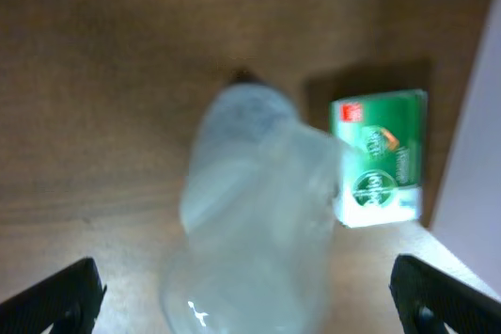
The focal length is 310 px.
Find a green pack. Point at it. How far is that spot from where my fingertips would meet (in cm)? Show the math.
Where the fingertips would meet: pixel (248, 273), depth ≈ 9.5 cm
Green pack: pixel (377, 121), depth ≈ 18.9 cm
Ahead = object depth - fingertip depth = 18.9 - 9.5 = 9.4 cm
Right of the fingertips ≈ 7.9 cm
Down from the fingertips ≈ -6.1 cm
Total distance = sqrt(ahead^2 + right^2 + down^2) = sqrt(9.4^2 + 7.9^2 + (-6.1)^2) = 13.7 cm
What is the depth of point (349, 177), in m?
0.20
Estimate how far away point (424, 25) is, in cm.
19.8
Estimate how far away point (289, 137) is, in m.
0.22
